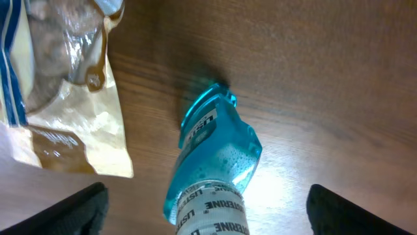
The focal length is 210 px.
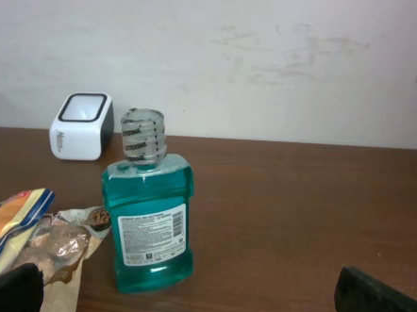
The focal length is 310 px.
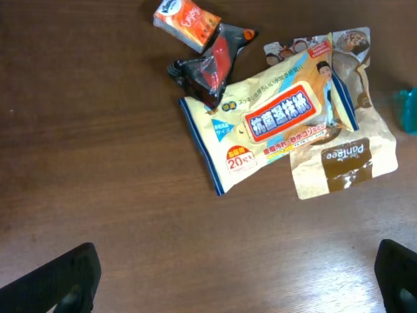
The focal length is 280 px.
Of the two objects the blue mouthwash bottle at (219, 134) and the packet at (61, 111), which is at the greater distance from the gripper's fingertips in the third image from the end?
packet

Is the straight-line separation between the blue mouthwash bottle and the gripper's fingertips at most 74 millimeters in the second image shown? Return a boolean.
false

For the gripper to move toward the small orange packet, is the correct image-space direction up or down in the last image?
up

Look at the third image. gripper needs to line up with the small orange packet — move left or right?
left

